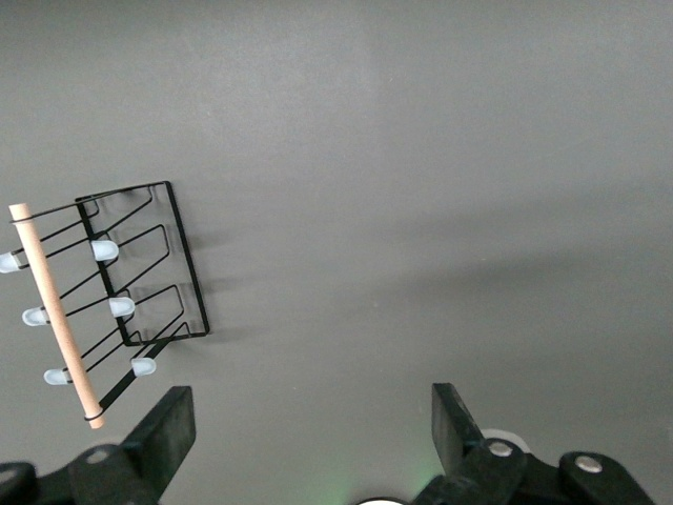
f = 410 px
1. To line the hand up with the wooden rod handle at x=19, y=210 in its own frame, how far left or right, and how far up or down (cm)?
left by 29.0 cm and up by 8.6 cm
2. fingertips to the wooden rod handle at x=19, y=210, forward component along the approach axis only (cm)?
22.2 cm
